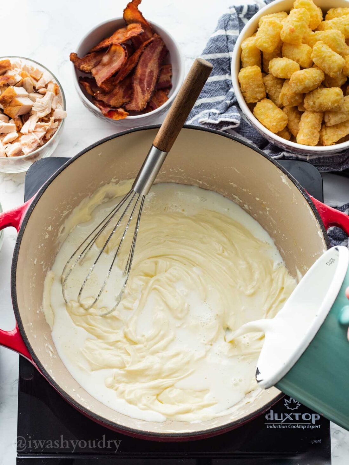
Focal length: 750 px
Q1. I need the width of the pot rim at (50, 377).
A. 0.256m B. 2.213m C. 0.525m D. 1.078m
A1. A

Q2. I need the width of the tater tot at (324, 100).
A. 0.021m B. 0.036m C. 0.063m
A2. A

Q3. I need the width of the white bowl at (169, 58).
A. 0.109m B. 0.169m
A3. A

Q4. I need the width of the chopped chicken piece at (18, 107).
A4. 0.017m

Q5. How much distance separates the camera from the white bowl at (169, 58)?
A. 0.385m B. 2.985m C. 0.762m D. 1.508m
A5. C

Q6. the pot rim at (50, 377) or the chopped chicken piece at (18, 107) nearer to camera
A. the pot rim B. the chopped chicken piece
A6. A

